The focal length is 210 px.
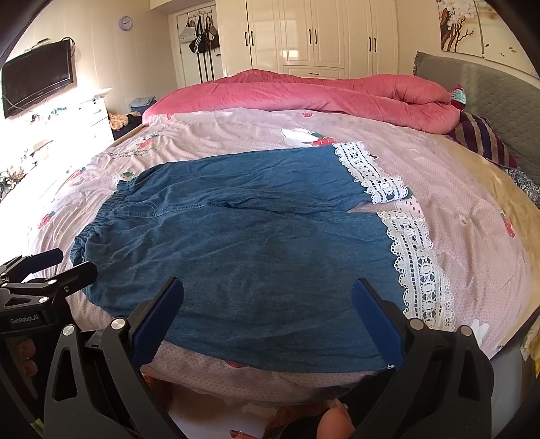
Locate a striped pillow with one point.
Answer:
(482, 138)

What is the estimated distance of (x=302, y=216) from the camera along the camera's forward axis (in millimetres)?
270

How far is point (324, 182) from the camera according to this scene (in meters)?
0.329

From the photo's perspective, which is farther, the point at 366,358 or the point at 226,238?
the point at 226,238

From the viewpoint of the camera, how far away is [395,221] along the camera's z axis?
225 mm

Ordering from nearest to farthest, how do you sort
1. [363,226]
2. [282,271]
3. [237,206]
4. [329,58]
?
[282,271], [363,226], [237,206], [329,58]

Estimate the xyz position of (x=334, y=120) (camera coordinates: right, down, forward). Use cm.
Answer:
(21.6, -33.2, 58.8)

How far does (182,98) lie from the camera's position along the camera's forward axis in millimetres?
822

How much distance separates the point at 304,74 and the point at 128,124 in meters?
2.147

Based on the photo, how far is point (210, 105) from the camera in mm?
744

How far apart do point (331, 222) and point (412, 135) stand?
56.4 cm

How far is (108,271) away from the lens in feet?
0.656

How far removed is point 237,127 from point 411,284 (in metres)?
0.591

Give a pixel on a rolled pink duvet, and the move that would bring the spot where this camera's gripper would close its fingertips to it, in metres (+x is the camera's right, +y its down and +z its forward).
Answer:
(303, 94), offset (0.134, -0.518, 0.537)

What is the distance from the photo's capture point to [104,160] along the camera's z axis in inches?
20.93

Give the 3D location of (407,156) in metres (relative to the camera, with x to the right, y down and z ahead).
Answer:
(0.328, -0.155, 0.389)

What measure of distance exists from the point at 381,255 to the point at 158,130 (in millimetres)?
861

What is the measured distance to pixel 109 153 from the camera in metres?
0.587

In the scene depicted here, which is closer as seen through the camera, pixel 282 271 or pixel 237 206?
pixel 282 271
